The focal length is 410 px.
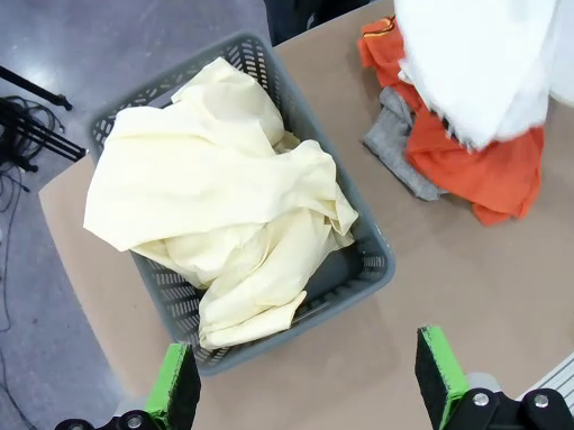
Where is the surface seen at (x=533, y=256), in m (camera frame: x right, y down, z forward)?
(0.335, 0.056, 0.484)

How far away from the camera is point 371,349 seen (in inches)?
18.89

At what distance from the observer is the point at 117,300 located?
0.501 meters

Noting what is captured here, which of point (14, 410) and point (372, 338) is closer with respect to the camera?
point (372, 338)

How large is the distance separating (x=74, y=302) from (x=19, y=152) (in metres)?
0.706

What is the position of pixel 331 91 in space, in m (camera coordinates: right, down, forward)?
(0.060, -0.165, 0.526)

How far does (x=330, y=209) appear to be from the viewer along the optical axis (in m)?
0.380

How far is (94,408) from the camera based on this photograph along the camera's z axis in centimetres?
132.0

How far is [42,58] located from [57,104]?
36.5 cm

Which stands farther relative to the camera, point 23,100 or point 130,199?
point 23,100

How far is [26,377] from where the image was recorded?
1346 mm

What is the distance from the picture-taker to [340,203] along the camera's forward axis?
382mm

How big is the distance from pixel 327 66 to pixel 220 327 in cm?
36.5

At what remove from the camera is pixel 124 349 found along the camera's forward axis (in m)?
0.492

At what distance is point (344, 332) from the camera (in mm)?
484

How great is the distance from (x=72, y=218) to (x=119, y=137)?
0.219 metres

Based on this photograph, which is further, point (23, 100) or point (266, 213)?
point (23, 100)

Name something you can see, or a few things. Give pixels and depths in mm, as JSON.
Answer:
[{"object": "yellow garment", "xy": [211, 208], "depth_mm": 344}]
